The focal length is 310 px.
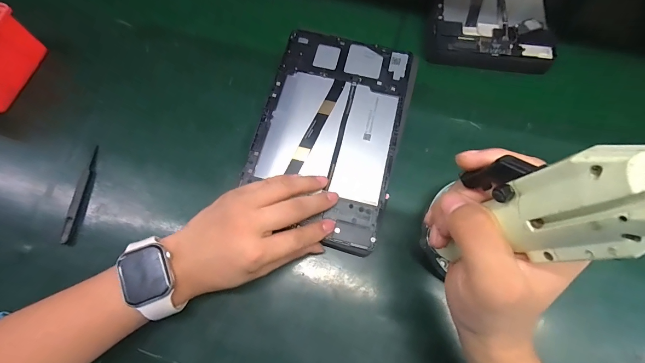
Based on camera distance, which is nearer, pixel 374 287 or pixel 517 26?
pixel 374 287

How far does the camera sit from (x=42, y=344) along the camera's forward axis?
0.807 feet

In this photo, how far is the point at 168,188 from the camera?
354 millimetres

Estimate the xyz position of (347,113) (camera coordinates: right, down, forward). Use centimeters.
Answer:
(2.8, -7.5, 35.1)

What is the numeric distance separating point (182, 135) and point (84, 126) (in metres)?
0.108

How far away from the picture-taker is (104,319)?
10.99 inches

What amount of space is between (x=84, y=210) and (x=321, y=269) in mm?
263

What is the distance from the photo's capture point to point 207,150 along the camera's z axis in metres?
0.370

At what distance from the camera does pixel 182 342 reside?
295 mm

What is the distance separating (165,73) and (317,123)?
201 mm

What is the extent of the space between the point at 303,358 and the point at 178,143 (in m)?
0.266

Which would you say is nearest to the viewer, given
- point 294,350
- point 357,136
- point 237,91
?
point 294,350

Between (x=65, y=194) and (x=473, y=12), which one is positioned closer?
(x=65, y=194)

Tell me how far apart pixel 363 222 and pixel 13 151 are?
0.411 m

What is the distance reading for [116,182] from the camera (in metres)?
0.347

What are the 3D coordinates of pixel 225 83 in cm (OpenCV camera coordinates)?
(-12.0, -12.2, 39.1)

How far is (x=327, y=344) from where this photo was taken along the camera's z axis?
30.2cm

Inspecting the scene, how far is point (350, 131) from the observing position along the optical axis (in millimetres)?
345

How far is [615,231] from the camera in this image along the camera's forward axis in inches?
4.55

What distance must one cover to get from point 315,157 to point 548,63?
31.3 cm

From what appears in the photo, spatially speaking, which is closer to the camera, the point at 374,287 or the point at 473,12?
the point at 374,287

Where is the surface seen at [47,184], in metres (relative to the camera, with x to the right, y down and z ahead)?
(-0.304, 0.003, 0.348)

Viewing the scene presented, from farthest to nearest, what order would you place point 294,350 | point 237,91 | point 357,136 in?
1. point 237,91
2. point 357,136
3. point 294,350
